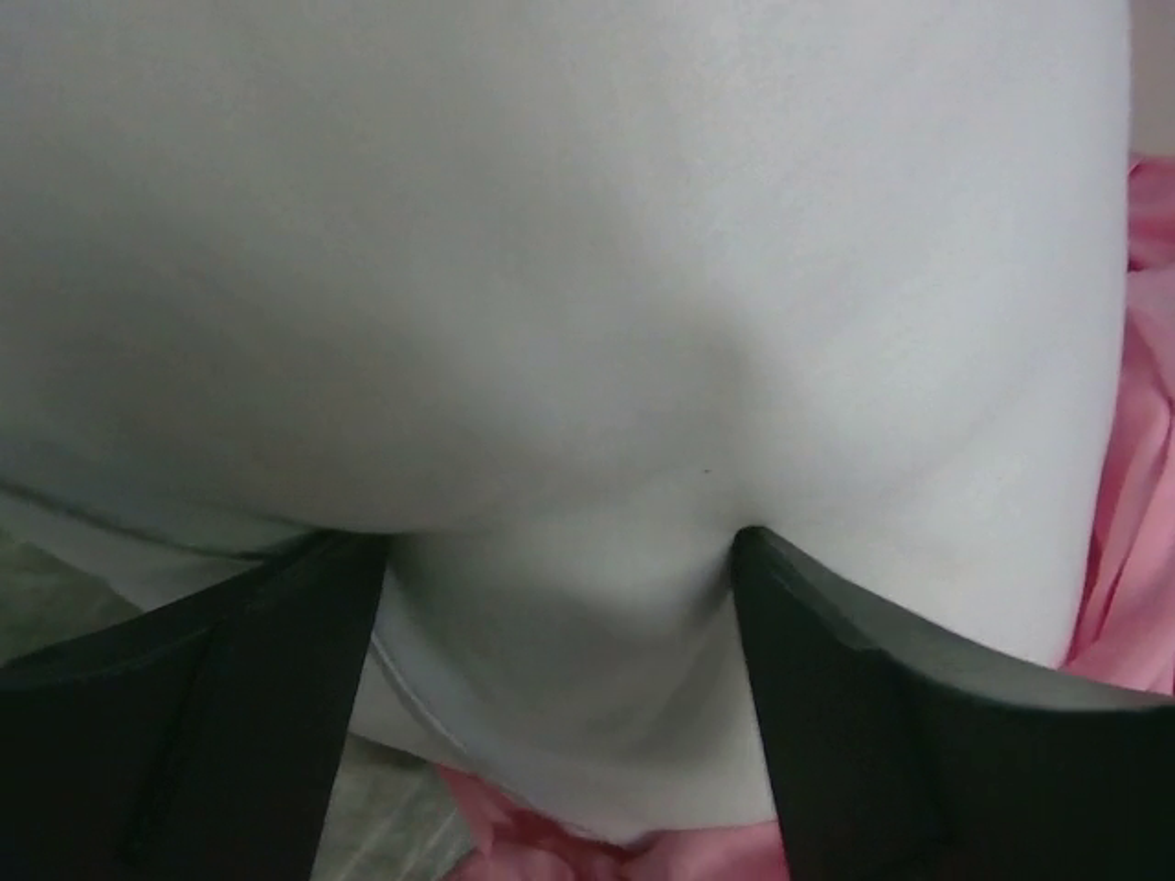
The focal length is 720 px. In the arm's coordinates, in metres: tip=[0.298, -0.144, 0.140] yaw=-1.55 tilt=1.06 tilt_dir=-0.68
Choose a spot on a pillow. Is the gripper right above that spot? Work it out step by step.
Pillow: pixel (551, 276)
Going straight down, the gripper lands at: (556, 530)
Error right in the picture ≈ -0.032 m
Error up in the picture ≈ 0.049 m
Picture right, in the arm's axes = (cos(yaw), sin(yaw)) = (cos(-1.55), sin(-1.55)) = (0.021, -1.000)
Picture up, in the arm's axes = (-sin(yaw), cos(yaw)) = (1.000, 0.021)
Move = error right · picture right + error up · picture up = -0.032 · (0.021, -1.000) + 0.049 · (1.000, 0.021) = (0.048, 0.033) m
New position = tip + move = (0.298, -0.144) + (0.048, 0.033) = (0.346, -0.111) m
Length of the move = √(0.048² + 0.033²) = 0.058 m
Lined up (within 0.02 m)? 0.058 ≥ 0.02, so no
